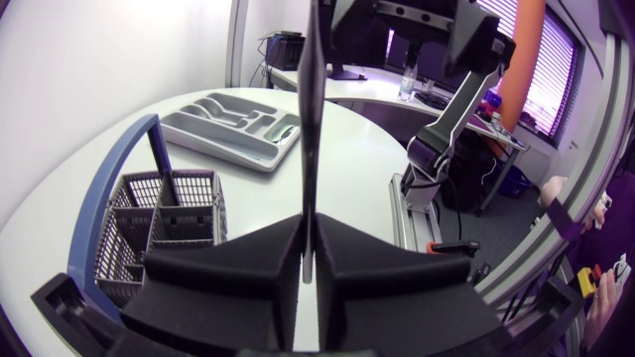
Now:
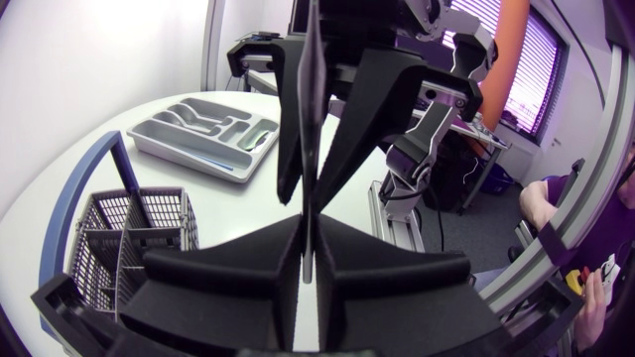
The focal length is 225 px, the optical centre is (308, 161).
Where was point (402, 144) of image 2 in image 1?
[424, 135]
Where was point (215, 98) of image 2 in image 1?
[240, 94]
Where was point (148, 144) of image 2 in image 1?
[176, 134]
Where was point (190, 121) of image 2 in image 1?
[217, 115]
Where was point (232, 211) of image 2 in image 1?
[259, 198]
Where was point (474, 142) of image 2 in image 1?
[493, 142]
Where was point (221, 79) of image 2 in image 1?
[245, 77]
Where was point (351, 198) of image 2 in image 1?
[373, 191]
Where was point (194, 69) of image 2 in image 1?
[218, 67]
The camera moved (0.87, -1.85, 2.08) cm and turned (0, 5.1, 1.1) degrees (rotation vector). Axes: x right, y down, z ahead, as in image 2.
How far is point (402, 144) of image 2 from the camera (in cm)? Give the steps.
Match in image 1: (424, 135)
Lens distortion: too large to triangulate
Estimated depth ≈ 37.0 cm
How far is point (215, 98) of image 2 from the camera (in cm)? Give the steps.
Match in image 1: (240, 94)
Lens distortion: too large to triangulate
Estimated depth ≈ 83.8 cm
